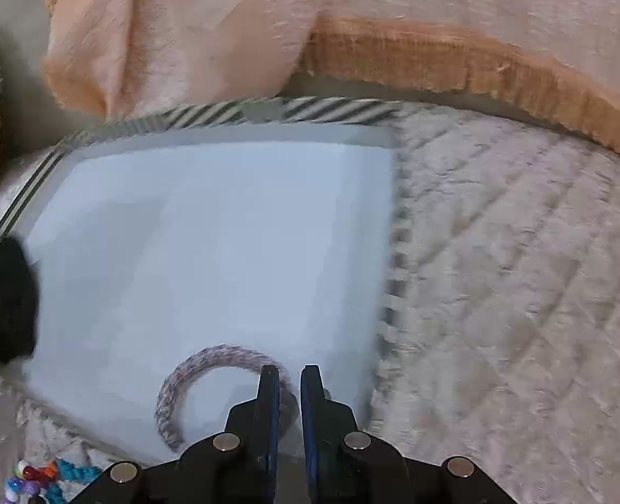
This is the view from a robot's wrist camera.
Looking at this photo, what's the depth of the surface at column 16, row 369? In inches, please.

6.0 inches

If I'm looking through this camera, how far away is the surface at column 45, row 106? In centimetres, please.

35.8 centimetres

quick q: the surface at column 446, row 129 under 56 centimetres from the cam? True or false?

true

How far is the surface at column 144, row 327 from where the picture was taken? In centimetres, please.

16.0 centimetres

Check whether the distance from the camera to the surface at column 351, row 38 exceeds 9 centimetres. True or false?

true

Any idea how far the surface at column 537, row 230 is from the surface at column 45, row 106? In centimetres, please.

61.5 centimetres

